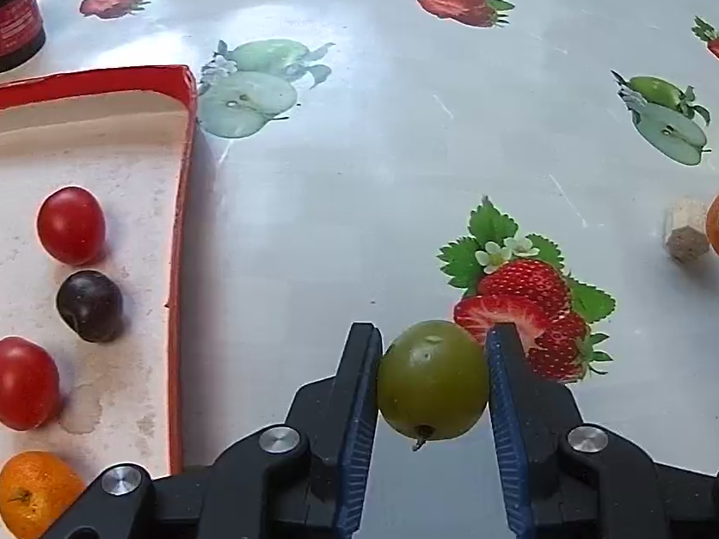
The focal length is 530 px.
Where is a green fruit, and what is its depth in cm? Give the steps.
Pixel: (431, 381)
Endpoints: (393, 343), (474, 423)
Size in pixels = sqrt((474 - 393)**2 + (423 - 343)**2) = 114 px
Real size ~ 2.5 cm
Depth = focal length * real size / size in pixels = 530 * 2.5 / 114 = 11.6 cm
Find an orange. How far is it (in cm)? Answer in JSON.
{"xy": [34, 486], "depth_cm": 11.2}
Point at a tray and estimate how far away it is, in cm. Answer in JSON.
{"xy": [125, 140], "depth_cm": 24.4}
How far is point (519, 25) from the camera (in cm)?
37.8
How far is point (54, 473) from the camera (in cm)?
12.1
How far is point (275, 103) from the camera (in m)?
0.282
